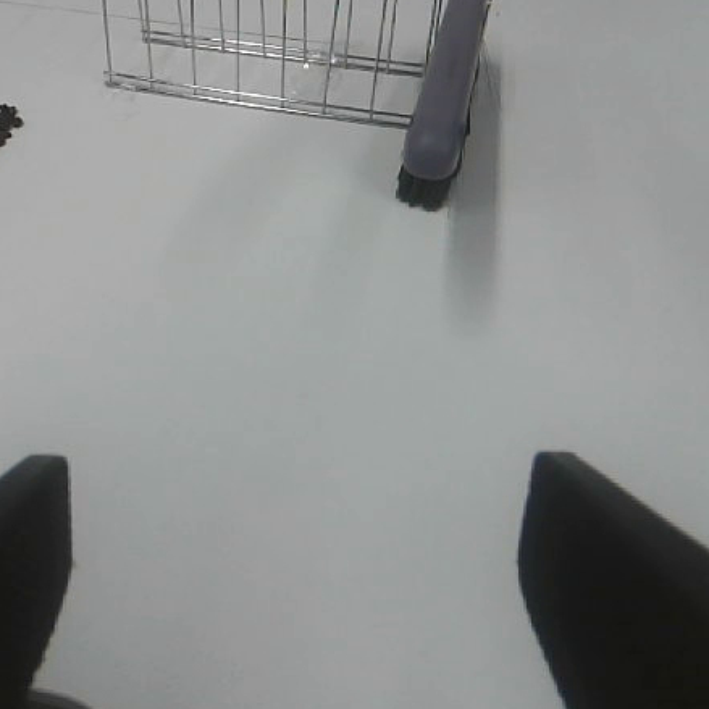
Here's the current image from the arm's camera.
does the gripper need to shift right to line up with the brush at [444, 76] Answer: yes
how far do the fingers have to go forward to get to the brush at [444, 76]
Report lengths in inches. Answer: 17.0
